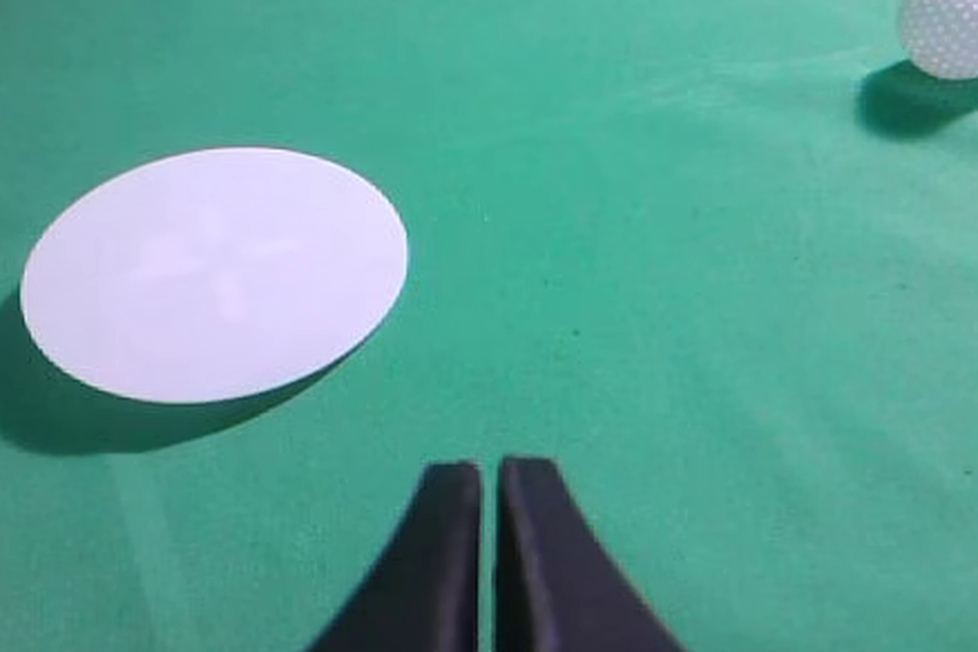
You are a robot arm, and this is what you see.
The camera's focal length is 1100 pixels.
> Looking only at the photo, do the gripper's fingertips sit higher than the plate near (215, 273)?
no
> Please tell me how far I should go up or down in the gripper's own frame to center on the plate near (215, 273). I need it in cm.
down by 5.7 cm
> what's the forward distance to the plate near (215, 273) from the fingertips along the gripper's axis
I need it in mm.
220 mm
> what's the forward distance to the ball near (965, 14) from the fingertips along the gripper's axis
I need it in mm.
258 mm
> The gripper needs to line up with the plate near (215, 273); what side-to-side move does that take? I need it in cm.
left by 8.5 cm
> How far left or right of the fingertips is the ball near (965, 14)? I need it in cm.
right by 15.3 cm
